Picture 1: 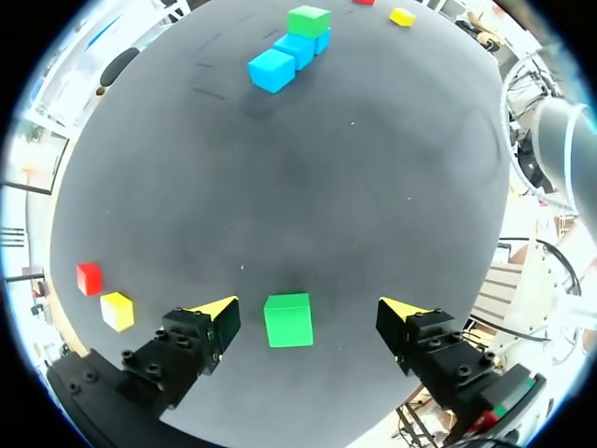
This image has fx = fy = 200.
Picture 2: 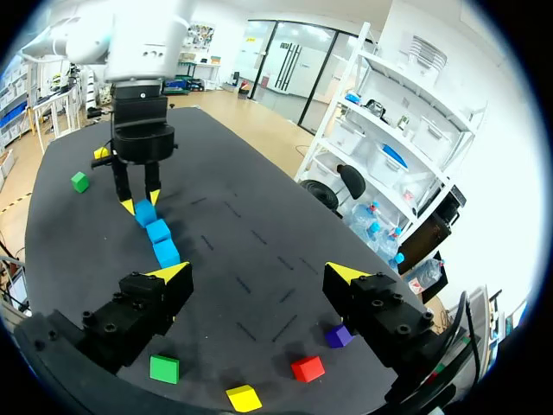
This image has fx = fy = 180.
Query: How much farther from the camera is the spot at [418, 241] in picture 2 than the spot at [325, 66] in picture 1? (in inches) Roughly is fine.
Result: 38 inches
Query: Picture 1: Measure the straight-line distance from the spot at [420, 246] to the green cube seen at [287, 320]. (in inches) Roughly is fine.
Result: 5 inches
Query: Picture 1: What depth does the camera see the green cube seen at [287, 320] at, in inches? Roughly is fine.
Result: 5 inches
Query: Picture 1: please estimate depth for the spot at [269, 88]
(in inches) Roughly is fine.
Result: 6 inches
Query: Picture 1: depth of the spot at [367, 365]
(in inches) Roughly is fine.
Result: 6 inches
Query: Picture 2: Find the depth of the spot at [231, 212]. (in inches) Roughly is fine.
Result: 14 inches
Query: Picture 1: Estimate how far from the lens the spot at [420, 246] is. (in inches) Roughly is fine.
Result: 6 inches
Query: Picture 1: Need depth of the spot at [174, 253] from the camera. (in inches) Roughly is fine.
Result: 6 inches
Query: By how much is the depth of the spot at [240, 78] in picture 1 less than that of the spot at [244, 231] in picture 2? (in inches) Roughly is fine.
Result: 7 inches
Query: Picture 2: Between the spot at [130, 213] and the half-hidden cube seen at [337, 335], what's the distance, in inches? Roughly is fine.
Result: 15 inches
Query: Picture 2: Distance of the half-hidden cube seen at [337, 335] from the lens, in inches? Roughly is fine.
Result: 8 inches
